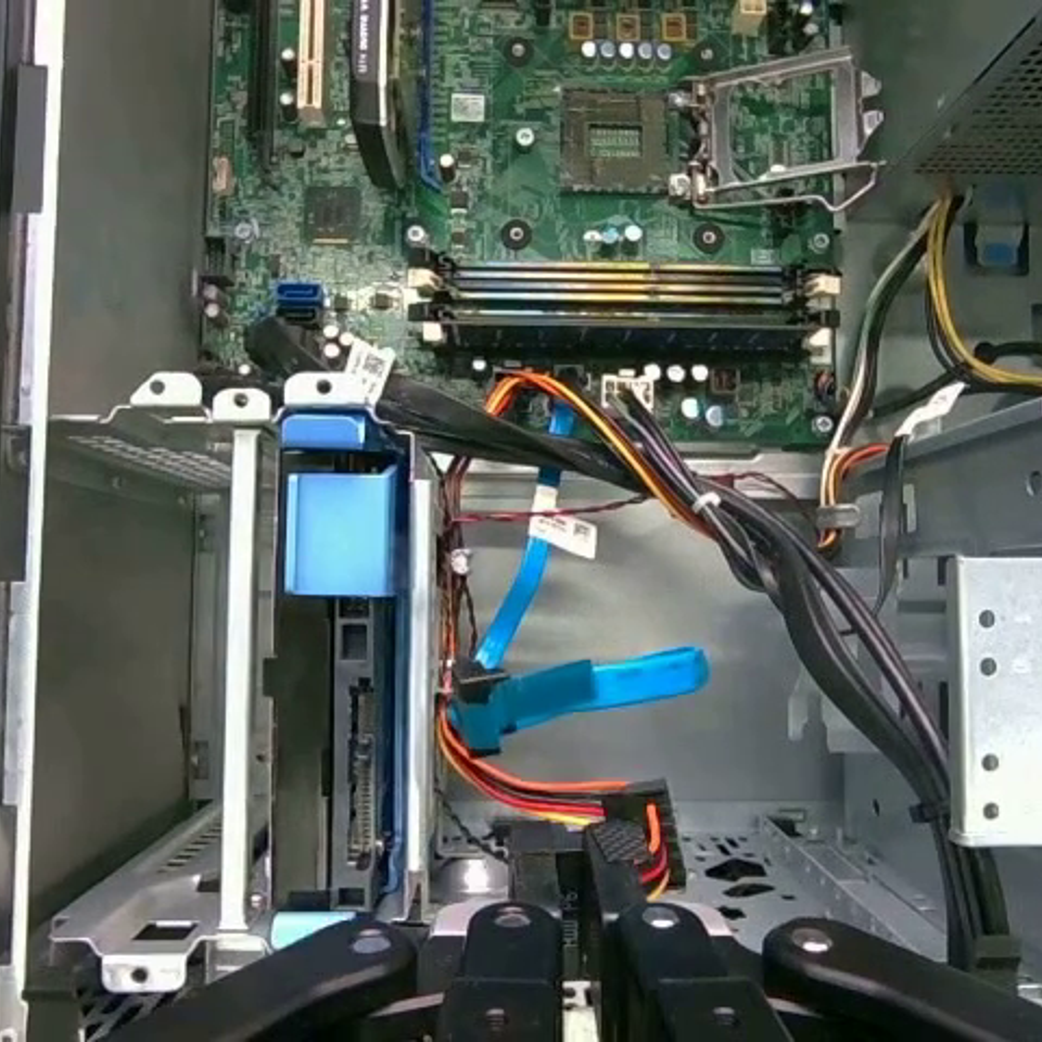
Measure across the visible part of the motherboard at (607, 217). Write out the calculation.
Physical size ≈ 24.2 cm
Endpoints: (210, 202), (834, 226)
Apparent size = √((834 - 210)² + (226 - 202)²) = 624 px
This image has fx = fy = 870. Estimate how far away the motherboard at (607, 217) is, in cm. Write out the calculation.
Distance from the camera = focal length × physical size / apparent size = 870 × 24.2 / 624 = 33.7 cm
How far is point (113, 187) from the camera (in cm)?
24.5
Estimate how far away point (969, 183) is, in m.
0.31
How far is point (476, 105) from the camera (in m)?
0.34
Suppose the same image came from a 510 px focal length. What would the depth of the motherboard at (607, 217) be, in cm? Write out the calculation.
Distance from the camera = focal length × physical size / apparent size = 510 × 24.2 / 624 = 19.8 cm
